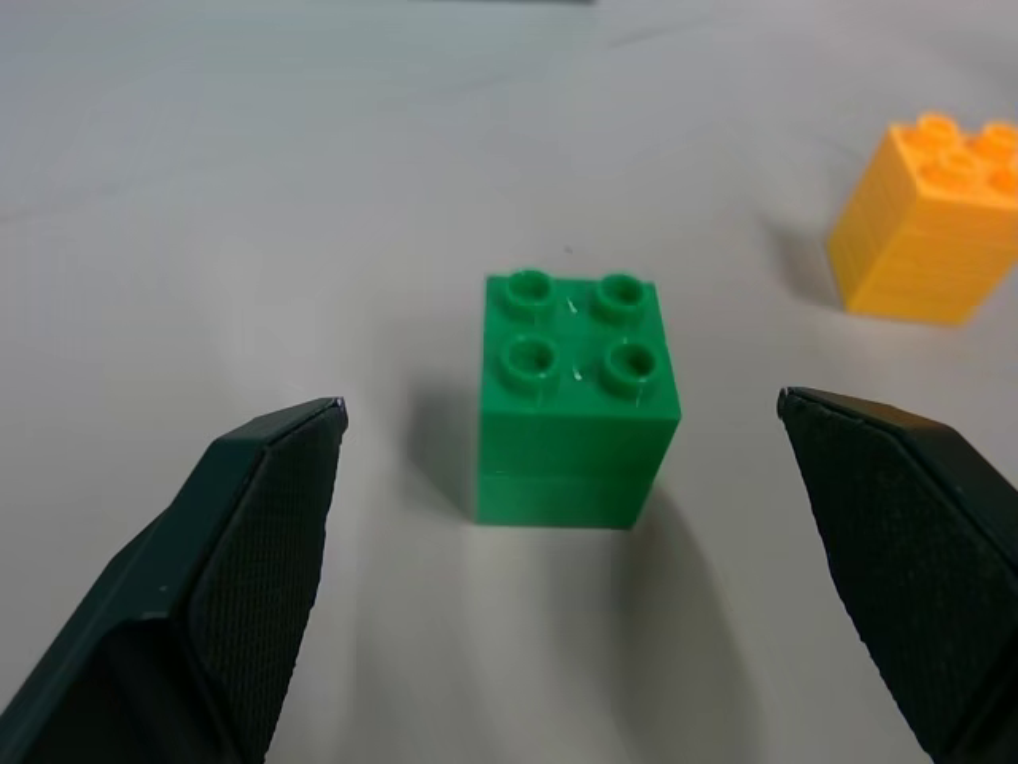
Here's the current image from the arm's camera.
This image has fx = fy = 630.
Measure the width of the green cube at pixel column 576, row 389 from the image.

32mm

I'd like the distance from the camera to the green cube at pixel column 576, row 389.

102mm

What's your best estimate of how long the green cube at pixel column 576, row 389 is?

48mm

